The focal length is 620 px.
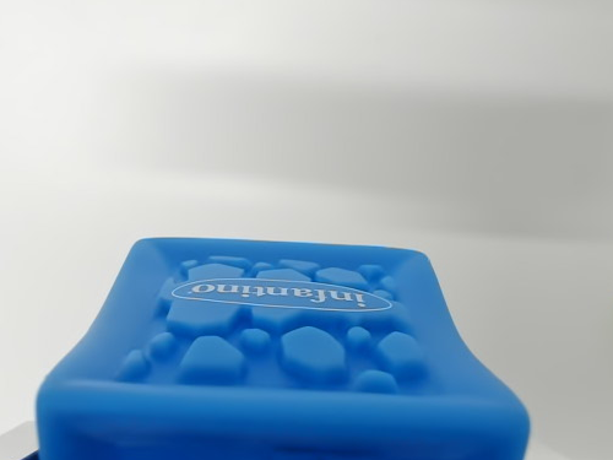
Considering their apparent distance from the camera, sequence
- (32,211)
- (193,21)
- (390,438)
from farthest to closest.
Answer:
(32,211) → (193,21) → (390,438)

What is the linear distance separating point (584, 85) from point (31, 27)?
226 millimetres

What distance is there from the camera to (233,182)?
0.27 m

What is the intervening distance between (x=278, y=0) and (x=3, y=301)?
181 millimetres

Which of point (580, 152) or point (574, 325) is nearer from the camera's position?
point (580, 152)

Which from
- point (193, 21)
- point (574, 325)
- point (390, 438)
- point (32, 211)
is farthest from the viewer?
point (574, 325)

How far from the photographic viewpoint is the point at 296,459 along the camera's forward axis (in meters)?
0.07

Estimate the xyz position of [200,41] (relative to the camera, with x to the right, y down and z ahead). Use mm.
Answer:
(-43, -77, 251)

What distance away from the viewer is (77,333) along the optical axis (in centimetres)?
28.6

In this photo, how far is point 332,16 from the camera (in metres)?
0.25

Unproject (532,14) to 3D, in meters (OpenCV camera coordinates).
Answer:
(0.090, -0.086, 0.251)

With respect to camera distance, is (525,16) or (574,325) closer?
(525,16)

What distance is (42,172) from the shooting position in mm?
264

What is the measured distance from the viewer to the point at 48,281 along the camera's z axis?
10.96 inches

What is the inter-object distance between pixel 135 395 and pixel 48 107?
0.714 ft

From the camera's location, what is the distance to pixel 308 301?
91 mm

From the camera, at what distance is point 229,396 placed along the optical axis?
2.82 inches

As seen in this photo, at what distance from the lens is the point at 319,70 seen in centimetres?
25.5

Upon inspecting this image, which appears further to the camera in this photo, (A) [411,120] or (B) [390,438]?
(A) [411,120]

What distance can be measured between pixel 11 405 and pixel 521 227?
251 millimetres

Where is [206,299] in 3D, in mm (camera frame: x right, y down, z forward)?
(-14, 10, 88)

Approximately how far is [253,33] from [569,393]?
21.9 cm
